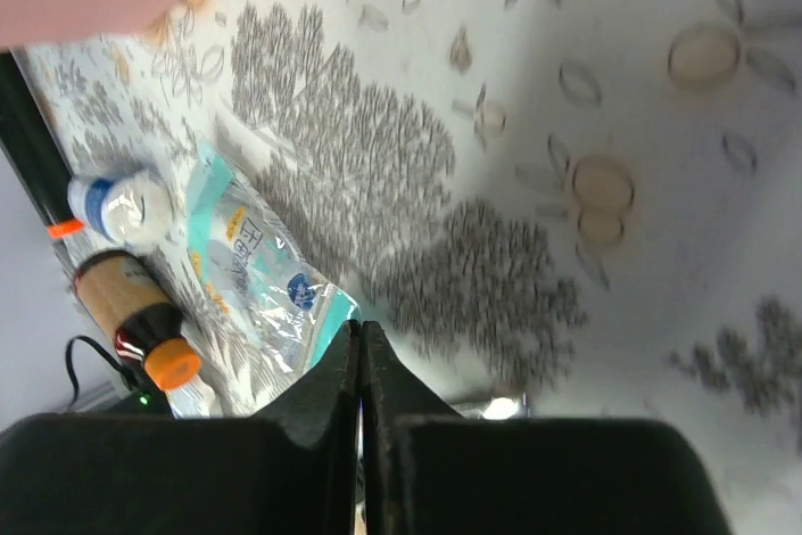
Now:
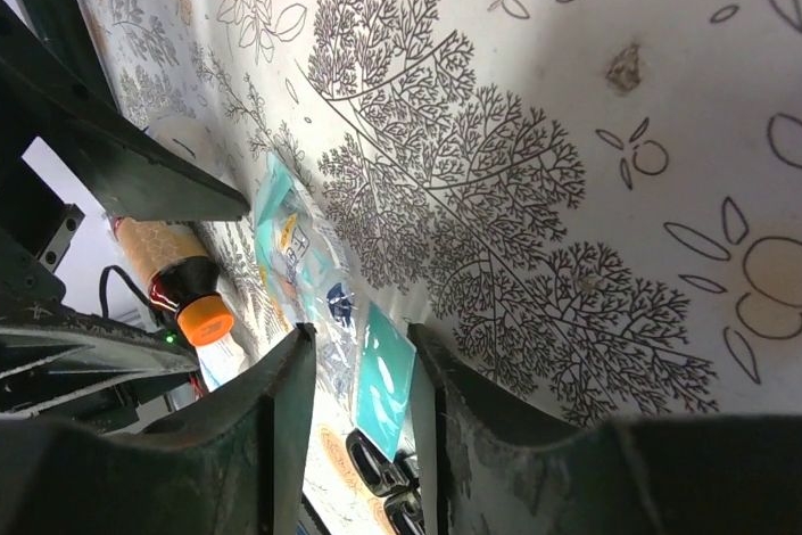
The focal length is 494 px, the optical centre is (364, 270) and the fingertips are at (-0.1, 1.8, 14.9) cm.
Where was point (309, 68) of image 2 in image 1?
[233, 100]
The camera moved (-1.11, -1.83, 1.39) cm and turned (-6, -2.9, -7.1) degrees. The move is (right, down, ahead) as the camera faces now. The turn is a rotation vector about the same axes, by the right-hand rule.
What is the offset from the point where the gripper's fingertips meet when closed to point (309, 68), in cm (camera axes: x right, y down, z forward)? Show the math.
Same point in image 1: (233, 100)
Lens distortion: small
With the camera's turn undone = (233, 100) rotated by (6, 2.9, 7.1) degrees = (280, 28)
Disparity in y = 28 − 68 = -40 px
Pixels from centre = 28 − 270 = -242 px
Depth = (focal length × move down − pixels from centre × move ahead) / disparity = (494 × (-1.83) − (-242) × 1.39) / (-40) = (-904.02 − (-336.38)) / (-40) = -567.64 / (-40) = 14.2 cm
Right of the camera = (x − centre x) × depth / focal length = (309 − 364) × 14.2 / 494 = -1.6 cm
Down from the camera = (y − centre y) × depth / focal length = (68 − 270) × 14.2 / 494 = -5.8 cm
Offset = (right, down, depth) − fingertips = (-1.6, -5.8, 14.2) − (-0.1, 1.8, 14.9) = (-1.5, -7.6, -0.7) cm
Between the fingers? no
